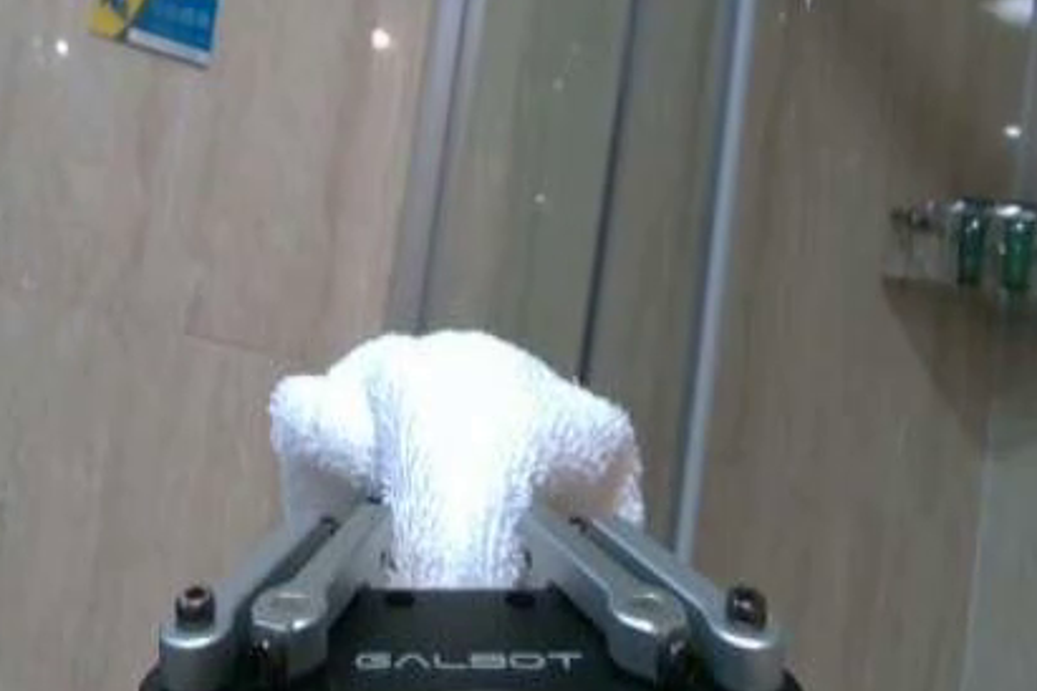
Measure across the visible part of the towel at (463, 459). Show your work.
Real size ~ 8.8 cm
Endpoints: (280, 474), (635, 446)
Apparent size = sqrt((635 - 280)**2 + (474 - 446)**2) = 356 px
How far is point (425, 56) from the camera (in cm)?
91.8
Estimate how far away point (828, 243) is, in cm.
105.8
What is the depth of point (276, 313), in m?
0.869
